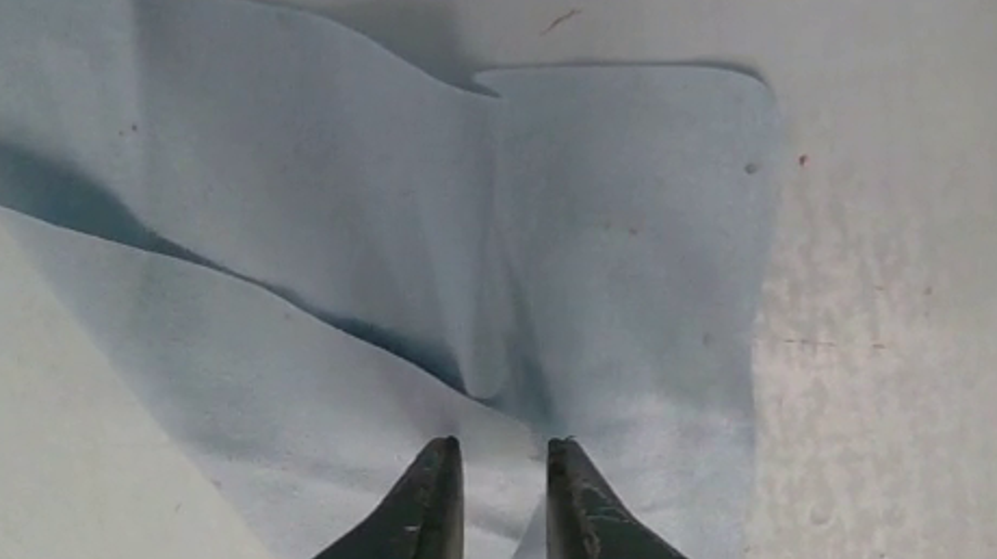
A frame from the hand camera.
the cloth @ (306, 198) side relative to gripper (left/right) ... Left.
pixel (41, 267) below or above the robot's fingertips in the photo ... Above.
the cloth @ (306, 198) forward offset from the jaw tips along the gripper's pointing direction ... 2.5 centimetres.
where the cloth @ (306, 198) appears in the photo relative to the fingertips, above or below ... Above.
